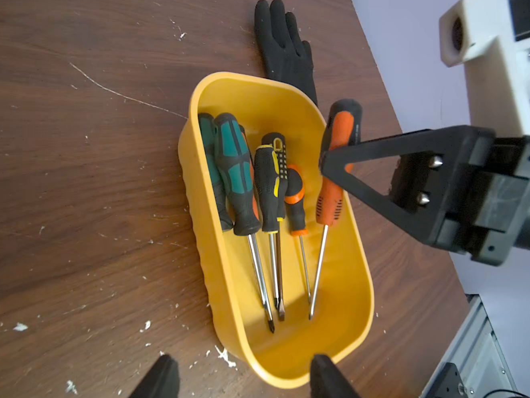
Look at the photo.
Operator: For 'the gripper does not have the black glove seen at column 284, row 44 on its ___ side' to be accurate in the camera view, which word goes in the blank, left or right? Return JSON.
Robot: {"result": "left"}
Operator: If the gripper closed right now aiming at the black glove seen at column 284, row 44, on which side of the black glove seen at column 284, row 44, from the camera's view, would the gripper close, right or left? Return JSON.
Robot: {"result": "left"}
